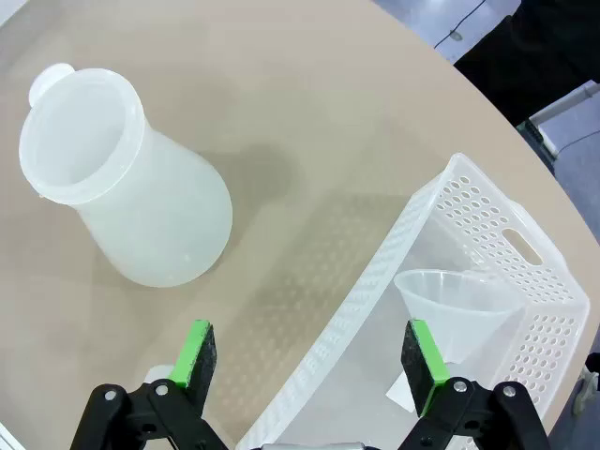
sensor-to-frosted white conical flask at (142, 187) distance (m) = 0.111
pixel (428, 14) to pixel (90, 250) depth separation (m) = 1.229
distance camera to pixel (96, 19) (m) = 0.259
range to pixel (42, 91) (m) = 0.232
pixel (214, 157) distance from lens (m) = 0.264
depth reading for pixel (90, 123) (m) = 0.091
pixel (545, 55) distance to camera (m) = 0.510
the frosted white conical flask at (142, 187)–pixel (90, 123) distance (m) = 0.030
